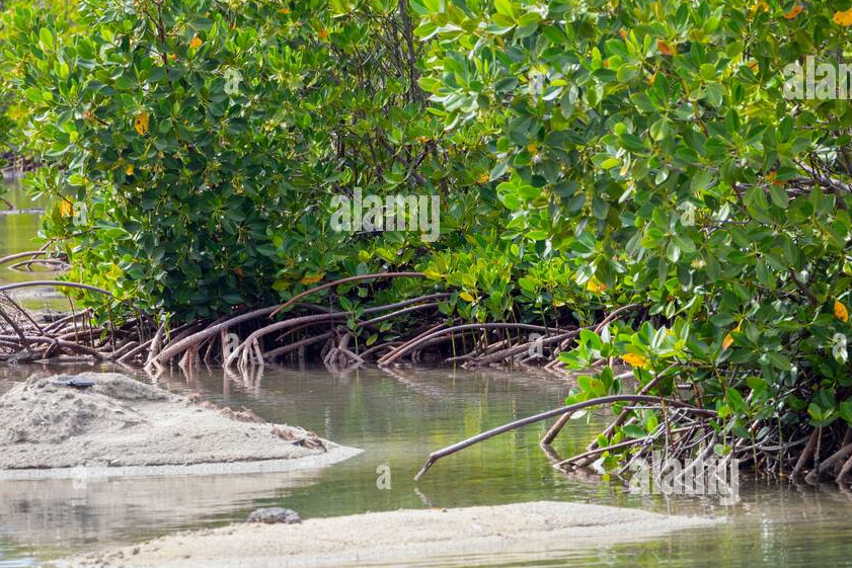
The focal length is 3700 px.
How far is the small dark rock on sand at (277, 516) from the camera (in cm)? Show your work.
Edges: (247, 517), (301, 517)
Real span: about 25.1 cm
Span in pixels = 301 - 247 = 54 px
Distance from the camera = focal length * real span / span in pixels = 3700 * 25.1 / 54 = 1719.8 cm
